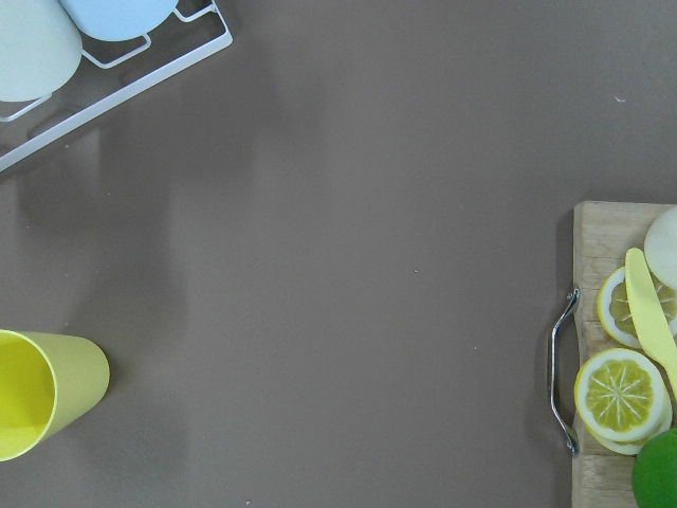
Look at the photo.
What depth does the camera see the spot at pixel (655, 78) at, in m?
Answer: 0.369 meters
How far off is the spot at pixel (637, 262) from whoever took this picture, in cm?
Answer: 33.4 centimeters
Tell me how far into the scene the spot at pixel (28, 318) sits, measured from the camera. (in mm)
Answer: 374 millimeters
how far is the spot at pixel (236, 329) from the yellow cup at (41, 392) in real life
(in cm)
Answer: 14.8 centimeters
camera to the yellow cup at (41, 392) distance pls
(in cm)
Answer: 35.9 centimeters
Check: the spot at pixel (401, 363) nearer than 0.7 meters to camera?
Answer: yes
